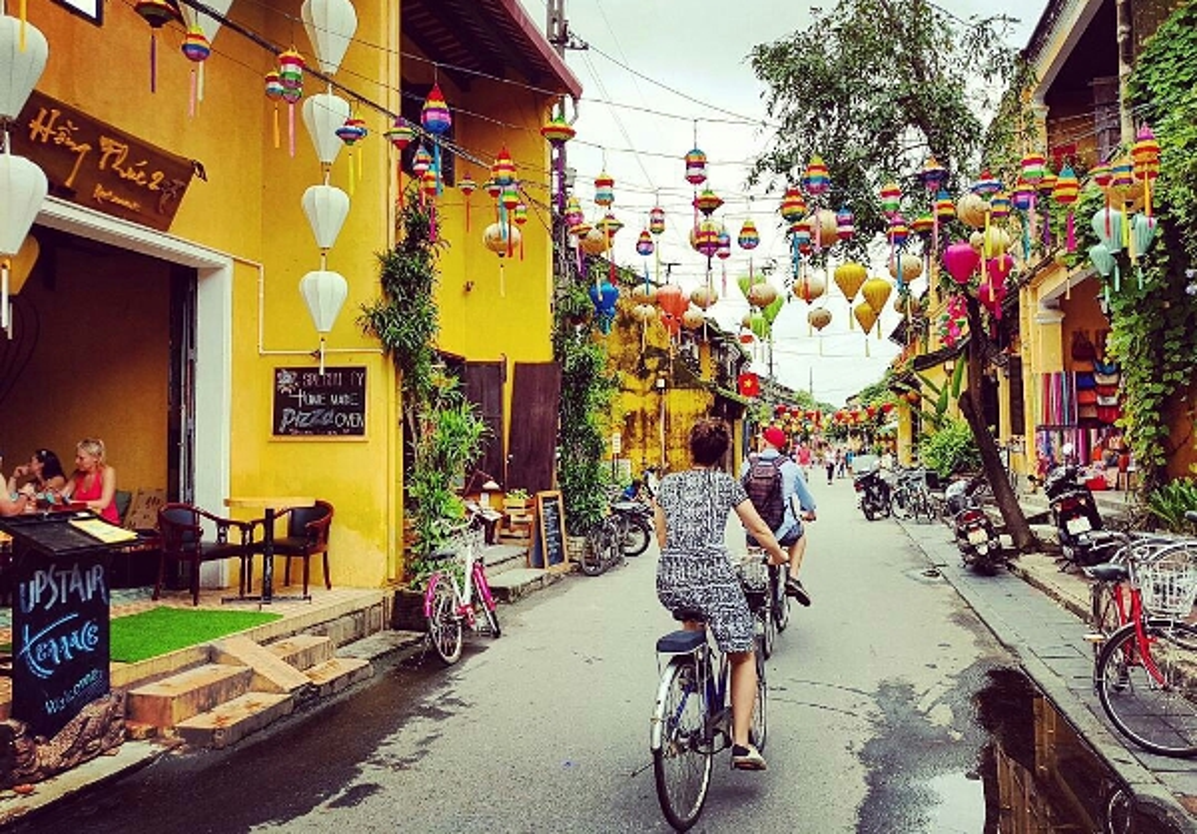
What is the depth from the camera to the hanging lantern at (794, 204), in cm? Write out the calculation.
Edge pixels: (792, 186), (792, 223)
True size across the view ≈ 37.1 cm
Size in the image = 223 − 186 = 37 px
Focal length ≈ 950 px
Depth = focal length × true size ÷ size in the image = 950 × 37.1 ÷ 37 = 952.6 cm
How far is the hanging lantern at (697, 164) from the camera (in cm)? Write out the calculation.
Edge pixels: (695, 147), (696, 185)
True size across the view ≈ 38.0 cm
Size in the image = √((696 − 695)² + (185 − 147)²) = 38 px
Depth = focal length × true size ÷ size in the image = 950 × 38.0 ÷ 38 = 950.0 cm
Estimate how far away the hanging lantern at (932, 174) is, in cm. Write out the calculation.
Edge pixels: (925, 161), (946, 181)
True size across the view ≈ 29.7 cm
Size in the image = √((946 − 925)² + (181 − 161)²) = 29 px
Depth = focal length × true size ÷ size in the image = 950 × 29.7 ÷ 29 = 972.9 cm
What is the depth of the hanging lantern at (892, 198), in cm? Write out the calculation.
Edge pixels: (891, 181), (887, 218)
True size across the view ≈ 37.7 cm
Size in the image = √((891 − 887)² + (218 − 181)²) = 37 px
Depth = focal length × true size ÷ size in the image = 950 × 37.7 ÷ 37 = 968.0 cm
